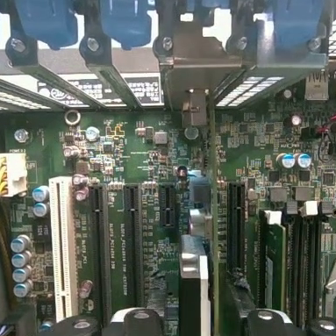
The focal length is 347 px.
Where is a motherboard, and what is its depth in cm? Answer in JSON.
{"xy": [137, 155], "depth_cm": 20.6}
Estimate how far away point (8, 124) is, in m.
0.201
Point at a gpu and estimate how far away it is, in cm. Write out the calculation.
Location: (193, 313)
Opposite edges: (179, 308), (210, 308)
Span in pixels = 210 - 179 = 31 px
Actual span ≈ 1.2 cm
Distance = focal length · actual span / span in pixels = 347 · 1.2 / 31 = 13.4 cm
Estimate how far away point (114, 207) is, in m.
0.208
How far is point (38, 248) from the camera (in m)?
0.208
